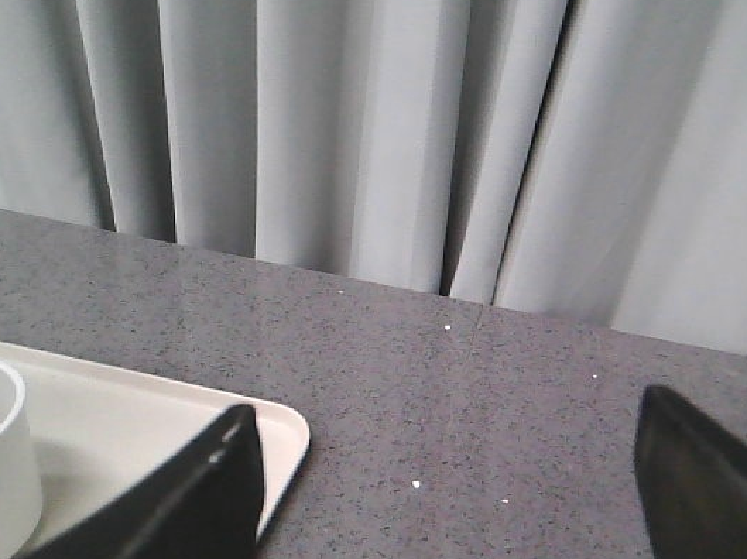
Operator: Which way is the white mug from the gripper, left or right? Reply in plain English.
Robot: My answer: left.
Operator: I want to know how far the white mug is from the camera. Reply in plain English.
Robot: Depth: 36.5 centimeters.
